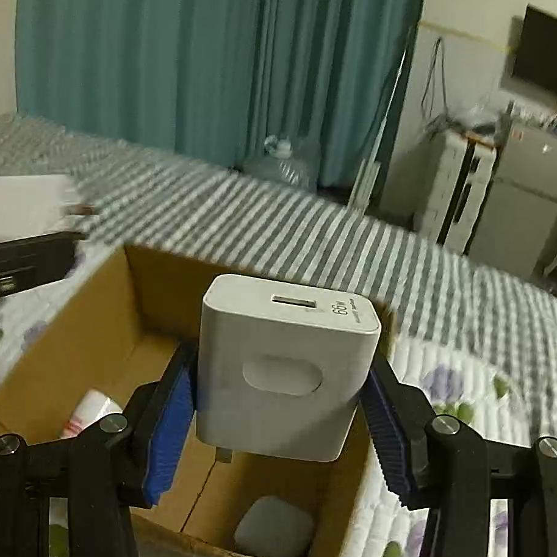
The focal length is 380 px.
If the robot picked up the cardboard box at pixel <112, 340>, it would carry it to the white charger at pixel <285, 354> by moving it to the right in the frame.
Pushing the cardboard box at pixel <112, 340> to the white charger moves it, in depth from the camera, closer
